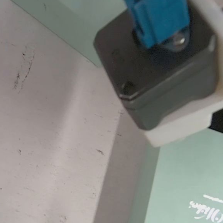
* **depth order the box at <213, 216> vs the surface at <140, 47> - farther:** The box at <213, 216>.
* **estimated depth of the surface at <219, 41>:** 3.1 inches.
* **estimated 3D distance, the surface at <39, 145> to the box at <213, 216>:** 4.5 inches.
